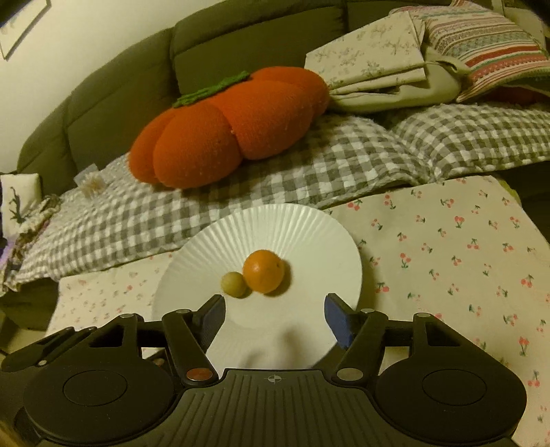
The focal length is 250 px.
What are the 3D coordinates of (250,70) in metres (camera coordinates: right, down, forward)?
(-0.074, -0.497, 0.647)

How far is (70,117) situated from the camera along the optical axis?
752 millimetres

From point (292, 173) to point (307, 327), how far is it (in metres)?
0.21

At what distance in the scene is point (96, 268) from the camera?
0.39m

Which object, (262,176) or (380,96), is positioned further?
(380,96)

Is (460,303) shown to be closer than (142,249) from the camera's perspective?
Yes

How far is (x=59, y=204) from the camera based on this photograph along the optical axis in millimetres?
748

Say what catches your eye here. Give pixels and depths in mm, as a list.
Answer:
- cherry-print cloth (453, 240): 225 mm

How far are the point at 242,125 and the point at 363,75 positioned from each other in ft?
0.89

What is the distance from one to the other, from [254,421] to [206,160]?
0.997 ft

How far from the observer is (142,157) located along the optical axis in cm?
33.8

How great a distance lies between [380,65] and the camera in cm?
35.9

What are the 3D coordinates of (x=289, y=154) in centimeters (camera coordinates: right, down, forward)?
(2.0, -11.8, 35.4)

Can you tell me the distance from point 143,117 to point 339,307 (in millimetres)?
899

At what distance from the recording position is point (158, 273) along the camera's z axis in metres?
0.34

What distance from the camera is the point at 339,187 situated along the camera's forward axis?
30.7cm

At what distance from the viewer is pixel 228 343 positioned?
217 millimetres

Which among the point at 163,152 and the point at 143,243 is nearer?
the point at 163,152
